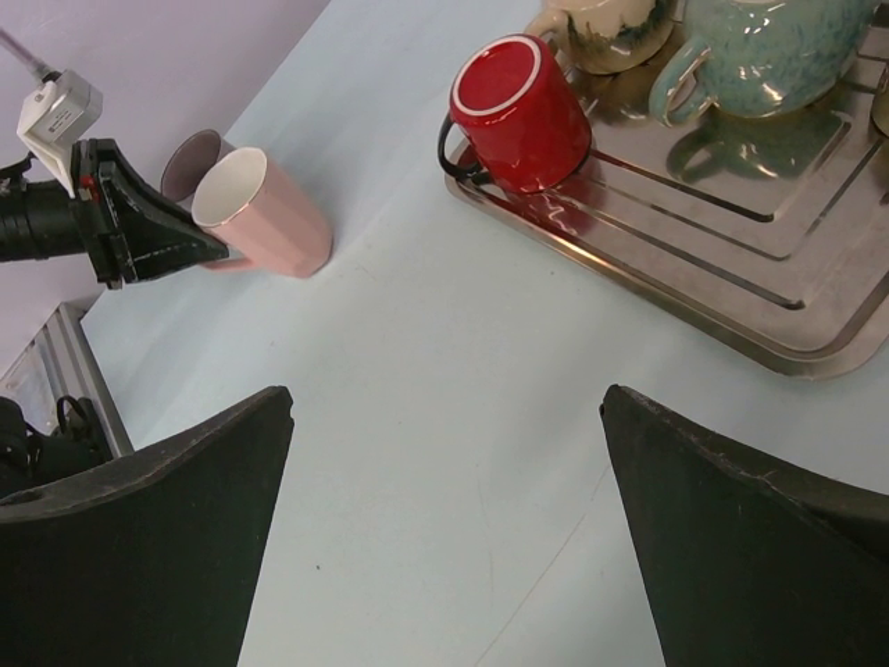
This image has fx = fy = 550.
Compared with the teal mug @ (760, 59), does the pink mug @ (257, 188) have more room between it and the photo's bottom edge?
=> No
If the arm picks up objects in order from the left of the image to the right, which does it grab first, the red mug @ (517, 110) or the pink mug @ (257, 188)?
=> The pink mug
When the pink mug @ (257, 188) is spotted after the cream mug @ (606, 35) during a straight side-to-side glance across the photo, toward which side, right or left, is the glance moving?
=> Left
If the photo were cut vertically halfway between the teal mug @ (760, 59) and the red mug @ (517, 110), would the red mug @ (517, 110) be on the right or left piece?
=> Left
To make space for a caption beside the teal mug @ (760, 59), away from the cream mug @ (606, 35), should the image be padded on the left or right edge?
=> Right
